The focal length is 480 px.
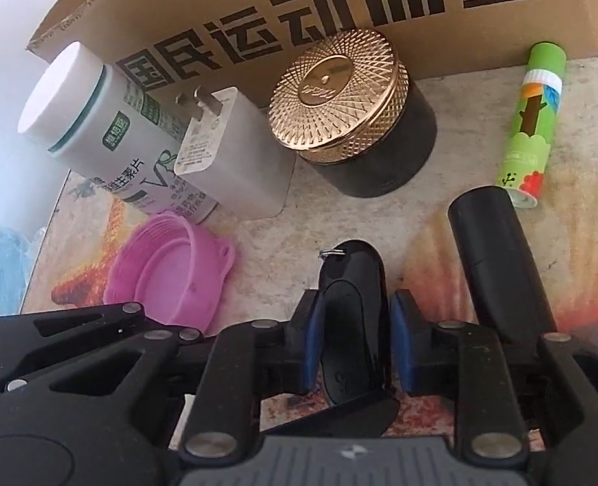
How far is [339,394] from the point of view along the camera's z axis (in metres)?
0.135

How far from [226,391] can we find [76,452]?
27 millimetres

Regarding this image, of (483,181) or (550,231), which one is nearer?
(550,231)

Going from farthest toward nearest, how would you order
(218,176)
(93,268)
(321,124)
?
1. (93,268)
2. (218,176)
3. (321,124)

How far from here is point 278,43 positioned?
0.205 metres

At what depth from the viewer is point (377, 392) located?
0.422 ft

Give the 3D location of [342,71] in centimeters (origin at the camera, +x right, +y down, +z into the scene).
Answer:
(1.6, -6.4, 17.2)

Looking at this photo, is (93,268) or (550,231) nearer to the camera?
(550,231)

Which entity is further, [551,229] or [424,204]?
[424,204]

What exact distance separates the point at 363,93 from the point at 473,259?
68mm

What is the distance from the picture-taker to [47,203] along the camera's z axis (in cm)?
81.7

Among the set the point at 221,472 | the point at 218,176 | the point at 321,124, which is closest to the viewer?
the point at 221,472

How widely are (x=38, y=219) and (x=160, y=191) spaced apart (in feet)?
2.311

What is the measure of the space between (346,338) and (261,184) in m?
0.099

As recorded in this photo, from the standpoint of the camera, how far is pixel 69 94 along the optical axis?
0.611 ft

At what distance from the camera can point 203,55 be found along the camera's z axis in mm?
228

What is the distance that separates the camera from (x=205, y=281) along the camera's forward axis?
0.216m

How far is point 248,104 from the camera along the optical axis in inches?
8.25

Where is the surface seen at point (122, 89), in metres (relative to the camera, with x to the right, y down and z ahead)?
(-0.083, -0.069, 0.207)

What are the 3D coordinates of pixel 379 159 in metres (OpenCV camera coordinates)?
(0.030, -0.031, 0.179)

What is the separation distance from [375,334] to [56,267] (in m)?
0.311

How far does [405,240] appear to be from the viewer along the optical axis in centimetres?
18.3

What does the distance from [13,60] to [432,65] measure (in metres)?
0.824
